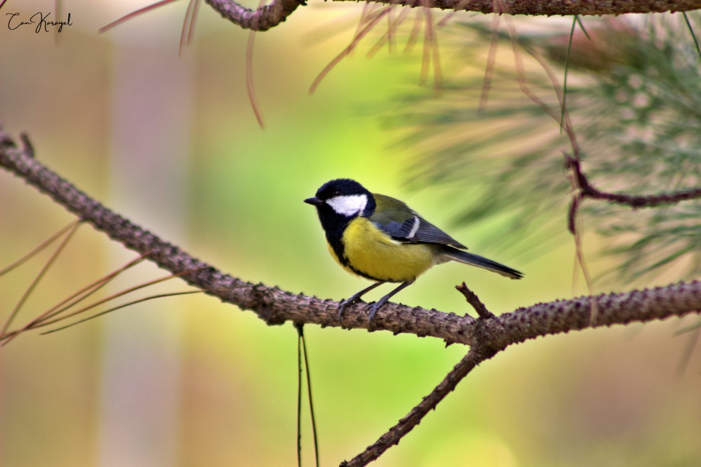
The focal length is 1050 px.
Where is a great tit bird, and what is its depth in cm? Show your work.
Pixel: (386, 239)
Endpoints: (304, 201), (521, 277)
Size in the image = sqrt((521 - 304)^2 + (277 - 201)^2) = 230 px
True size: about 13.3 cm
Depth = focal length * true size / size in the image = 1050 * 13.3 / 230 = 60.7 cm
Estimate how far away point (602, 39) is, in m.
0.48
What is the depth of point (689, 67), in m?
0.47
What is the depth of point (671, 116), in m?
0.48
